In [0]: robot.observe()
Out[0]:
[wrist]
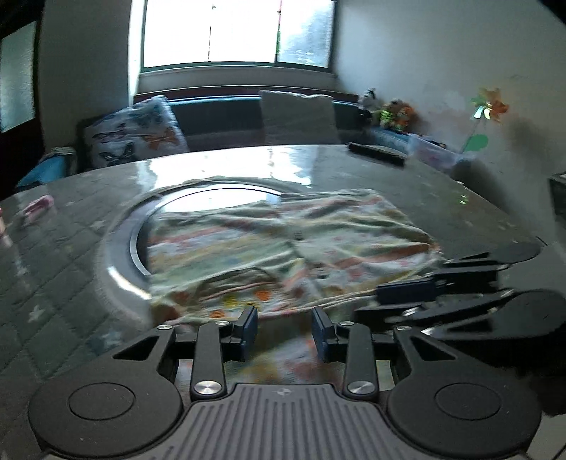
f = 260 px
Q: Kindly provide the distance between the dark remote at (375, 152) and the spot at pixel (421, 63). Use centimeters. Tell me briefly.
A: My estimate is 164.6 cm.
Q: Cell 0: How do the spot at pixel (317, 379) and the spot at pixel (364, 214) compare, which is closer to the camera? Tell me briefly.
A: The spot at pixel (317, 379), it seems.
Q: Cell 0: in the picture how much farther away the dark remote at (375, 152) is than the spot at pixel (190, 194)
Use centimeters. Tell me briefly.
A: Around 25.3 cm deeper.
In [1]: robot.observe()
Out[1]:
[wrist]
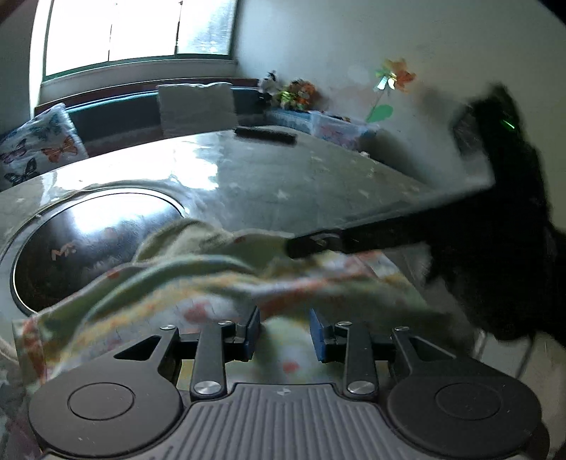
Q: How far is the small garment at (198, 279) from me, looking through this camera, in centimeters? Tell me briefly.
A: Roughly 18.8 cm from the viewpoint.
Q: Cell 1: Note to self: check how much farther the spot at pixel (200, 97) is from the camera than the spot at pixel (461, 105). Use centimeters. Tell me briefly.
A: That's about 49.1 cm.
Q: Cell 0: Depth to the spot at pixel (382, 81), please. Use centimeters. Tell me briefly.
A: The spot at pixel (382, 81) sits about 189.5 cm away.
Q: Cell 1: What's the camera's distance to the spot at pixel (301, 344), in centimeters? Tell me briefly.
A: Roughly 15.3 cm from the viewpoint.
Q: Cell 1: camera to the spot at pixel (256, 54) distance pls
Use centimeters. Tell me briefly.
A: Estimated at 208.3 cm.
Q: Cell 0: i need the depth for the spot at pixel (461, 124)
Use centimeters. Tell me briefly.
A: It's 135.1 cm away.
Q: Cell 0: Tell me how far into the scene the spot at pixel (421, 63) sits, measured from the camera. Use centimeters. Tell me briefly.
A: Roughly 144.8 cm from the viewpoint.
